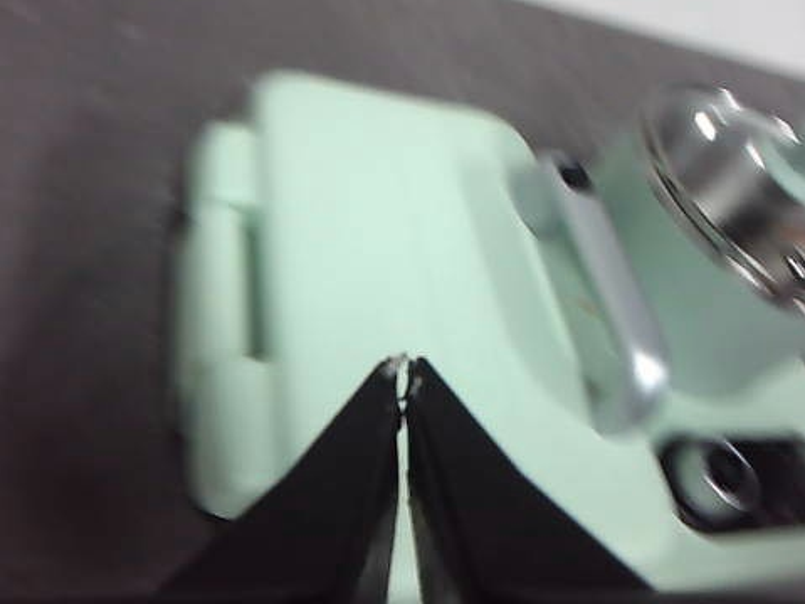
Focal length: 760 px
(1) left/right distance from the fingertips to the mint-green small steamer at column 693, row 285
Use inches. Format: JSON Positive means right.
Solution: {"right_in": 5.4}
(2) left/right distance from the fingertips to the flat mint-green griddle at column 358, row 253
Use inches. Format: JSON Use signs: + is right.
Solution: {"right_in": -0.8}
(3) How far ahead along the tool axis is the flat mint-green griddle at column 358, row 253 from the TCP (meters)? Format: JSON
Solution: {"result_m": 0.197}
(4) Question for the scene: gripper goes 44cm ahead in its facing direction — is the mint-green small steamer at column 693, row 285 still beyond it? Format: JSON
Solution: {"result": false}
